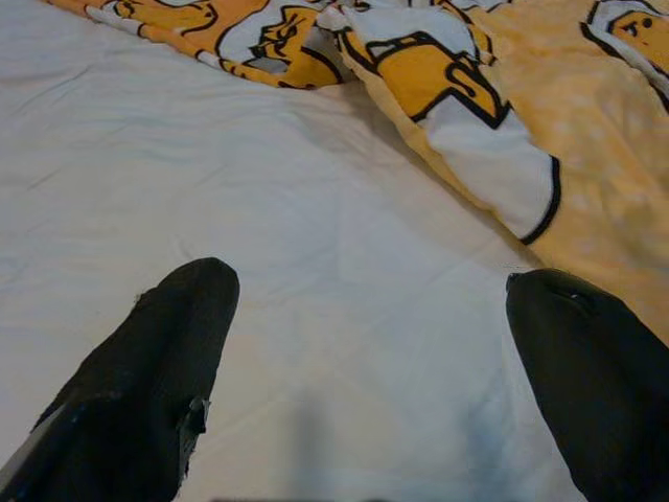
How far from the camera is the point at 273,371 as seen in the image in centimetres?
24.8

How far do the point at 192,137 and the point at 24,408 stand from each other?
25.1 cm

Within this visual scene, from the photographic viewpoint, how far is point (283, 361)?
9.89 inches

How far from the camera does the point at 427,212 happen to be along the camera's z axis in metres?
0.316

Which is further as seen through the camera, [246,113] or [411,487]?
[246,113]

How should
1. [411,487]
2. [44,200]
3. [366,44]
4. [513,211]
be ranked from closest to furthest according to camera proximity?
[411,487] → [513,211] → [366,44] → [44,200]

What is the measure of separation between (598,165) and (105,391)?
1.007 ft

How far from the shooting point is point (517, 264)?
0.283 meters

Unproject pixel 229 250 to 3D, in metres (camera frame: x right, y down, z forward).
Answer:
(-0.078, 0.000, 0.306)

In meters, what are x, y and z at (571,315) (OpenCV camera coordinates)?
(0.043, 0.012, 0.079)

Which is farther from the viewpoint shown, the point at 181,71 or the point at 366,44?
the point at 181,71

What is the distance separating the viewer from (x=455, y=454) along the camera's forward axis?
220mm

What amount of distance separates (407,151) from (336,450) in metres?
0.241

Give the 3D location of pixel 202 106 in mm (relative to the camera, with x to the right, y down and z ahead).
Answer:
(-137, -145, 427)

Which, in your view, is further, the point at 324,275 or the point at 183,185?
the point at 183,185

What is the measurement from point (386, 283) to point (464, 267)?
0.178 feet

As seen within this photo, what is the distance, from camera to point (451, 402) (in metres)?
0.233

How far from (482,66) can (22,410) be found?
0.370 metres

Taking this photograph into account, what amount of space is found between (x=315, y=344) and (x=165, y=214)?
0.167 m

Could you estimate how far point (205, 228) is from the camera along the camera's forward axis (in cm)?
32.2

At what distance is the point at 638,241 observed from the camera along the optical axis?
0.853ft

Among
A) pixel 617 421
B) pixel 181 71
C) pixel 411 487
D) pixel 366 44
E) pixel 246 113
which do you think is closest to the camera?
pixel 617 421

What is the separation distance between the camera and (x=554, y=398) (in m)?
0.080
